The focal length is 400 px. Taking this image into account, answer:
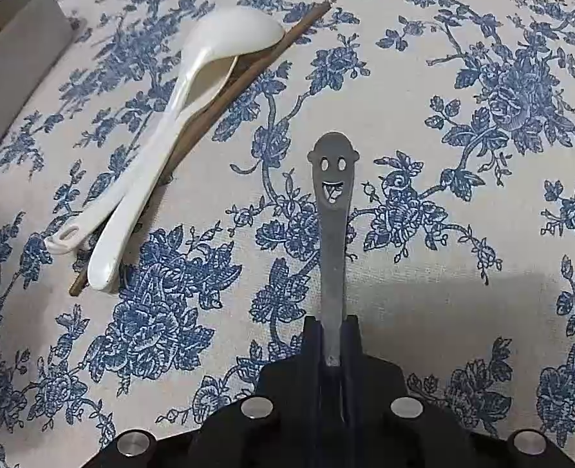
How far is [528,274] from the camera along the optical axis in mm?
126

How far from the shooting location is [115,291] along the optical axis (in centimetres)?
15.0

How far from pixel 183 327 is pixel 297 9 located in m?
0.19

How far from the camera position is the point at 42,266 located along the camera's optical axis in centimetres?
16.3

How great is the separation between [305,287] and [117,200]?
0.304ft

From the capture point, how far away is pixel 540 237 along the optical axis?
0.429 ft

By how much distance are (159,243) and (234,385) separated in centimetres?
6.5

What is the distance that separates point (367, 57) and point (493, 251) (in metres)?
0.12

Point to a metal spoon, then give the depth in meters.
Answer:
(332,211), 0.145 meters

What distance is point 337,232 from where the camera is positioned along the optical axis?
14.1cm

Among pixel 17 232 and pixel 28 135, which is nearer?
pixel 17 232

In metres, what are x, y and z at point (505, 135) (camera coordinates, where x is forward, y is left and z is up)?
(0.154, -0.096, 0.045)

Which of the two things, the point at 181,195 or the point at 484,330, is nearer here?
the point at 484,330

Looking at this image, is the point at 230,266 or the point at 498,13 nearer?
the point at 230,266

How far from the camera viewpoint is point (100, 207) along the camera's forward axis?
164 mm

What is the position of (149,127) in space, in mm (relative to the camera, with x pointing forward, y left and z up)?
(188, 71, 53)

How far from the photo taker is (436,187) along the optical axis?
0.15 m

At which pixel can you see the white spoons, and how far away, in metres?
(178, 120), 0.178 metres

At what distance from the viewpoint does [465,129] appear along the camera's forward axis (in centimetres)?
15.8
